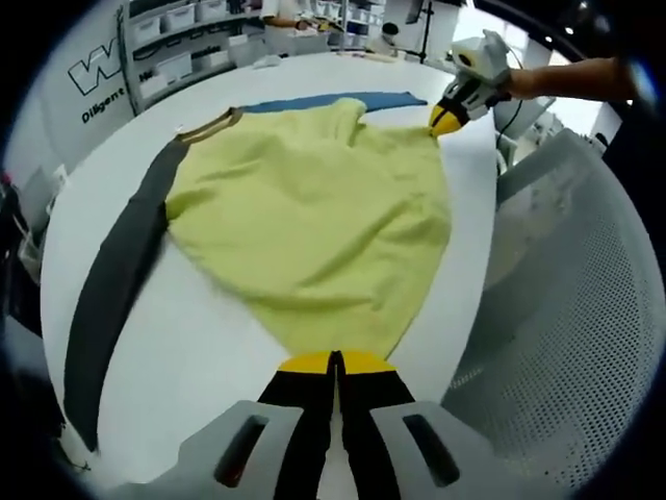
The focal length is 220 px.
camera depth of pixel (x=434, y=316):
0.148 metres
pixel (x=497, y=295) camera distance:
0.157 metres
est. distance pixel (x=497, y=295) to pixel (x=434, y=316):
0.073 metres
